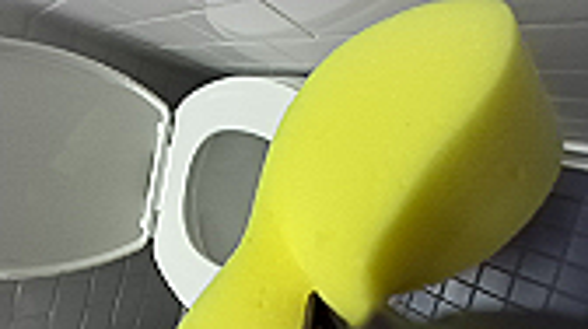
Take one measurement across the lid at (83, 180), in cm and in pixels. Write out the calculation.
Actual size ≈ 34.9 cm
Endpoints: (83, 267), (84, 61)
Apparent size = √((84 - 83)² + (267 - 61)²) = 206 px
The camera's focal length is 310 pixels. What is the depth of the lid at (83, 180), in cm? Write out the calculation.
Distance = focal length · actual size / apparent size = 310 · 34.9 / 206 = 52.5 cm
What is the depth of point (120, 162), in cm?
55.6
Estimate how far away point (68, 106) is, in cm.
49.7
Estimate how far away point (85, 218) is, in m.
0.53
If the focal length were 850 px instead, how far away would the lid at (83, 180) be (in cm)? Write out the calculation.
Distance = focal length · actual size / apparent size = 850 · 34.9 / 206 = 144.0 cm
